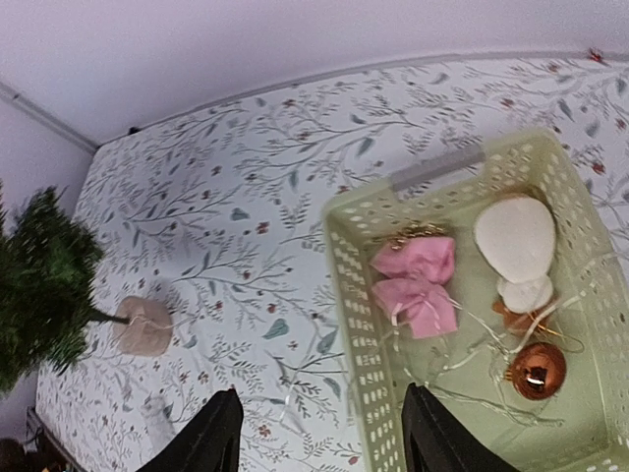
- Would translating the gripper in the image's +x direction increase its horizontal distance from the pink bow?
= No.
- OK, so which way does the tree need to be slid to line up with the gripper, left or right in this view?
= right
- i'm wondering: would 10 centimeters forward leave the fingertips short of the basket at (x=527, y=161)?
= Yes.
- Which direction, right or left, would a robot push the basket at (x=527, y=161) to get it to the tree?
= left
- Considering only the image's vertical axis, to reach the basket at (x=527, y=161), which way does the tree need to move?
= up
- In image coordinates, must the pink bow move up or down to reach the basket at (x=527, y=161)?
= up
